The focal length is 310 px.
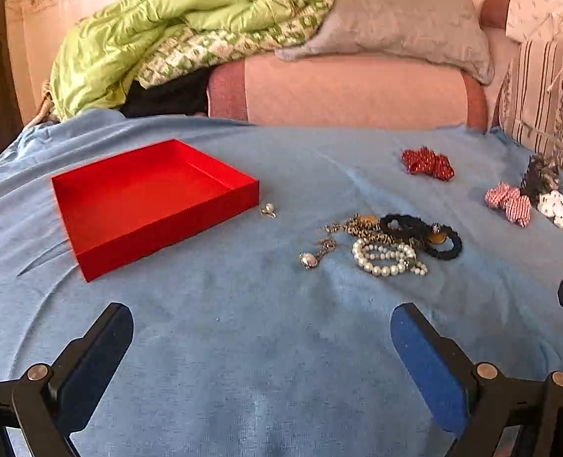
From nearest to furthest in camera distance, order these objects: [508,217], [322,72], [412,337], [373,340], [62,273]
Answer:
[412,337], [373,340], [62,273], [508,217], [322,72]

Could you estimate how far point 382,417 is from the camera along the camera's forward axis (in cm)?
17.1

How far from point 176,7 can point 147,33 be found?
10.9cm

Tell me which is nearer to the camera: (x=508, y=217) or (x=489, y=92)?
(x=508, y=217)

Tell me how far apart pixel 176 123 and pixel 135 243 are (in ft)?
1.475

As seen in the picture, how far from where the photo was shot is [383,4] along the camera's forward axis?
633 millimetres

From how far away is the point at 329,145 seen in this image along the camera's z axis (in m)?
0.582

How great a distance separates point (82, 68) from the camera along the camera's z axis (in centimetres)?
60.2

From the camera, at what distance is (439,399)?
6.8 centimetres

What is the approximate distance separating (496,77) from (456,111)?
0.218 metres

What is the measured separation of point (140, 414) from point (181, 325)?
0.278ft

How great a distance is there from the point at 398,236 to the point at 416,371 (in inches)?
9.41

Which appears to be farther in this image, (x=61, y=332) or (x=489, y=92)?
(x=489, y=92)

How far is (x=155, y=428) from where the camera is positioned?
158mm

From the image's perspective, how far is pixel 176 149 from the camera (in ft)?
1.680

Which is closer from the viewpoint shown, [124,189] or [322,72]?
[124,189]

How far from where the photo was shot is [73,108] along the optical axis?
2.040 ft

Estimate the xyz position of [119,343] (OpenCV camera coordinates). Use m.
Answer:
(-0.056, 0.041, 0.091)

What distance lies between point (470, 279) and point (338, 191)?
0.224 metres

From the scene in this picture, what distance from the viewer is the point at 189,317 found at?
240 mm

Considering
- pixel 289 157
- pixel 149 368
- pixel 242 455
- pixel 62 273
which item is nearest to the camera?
pixel 242 455

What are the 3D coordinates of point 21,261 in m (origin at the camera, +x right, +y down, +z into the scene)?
(-0.311, 0.044, 0.267)

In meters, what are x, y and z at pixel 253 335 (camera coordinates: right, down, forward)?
(-0.021, 0.084, 0.229)
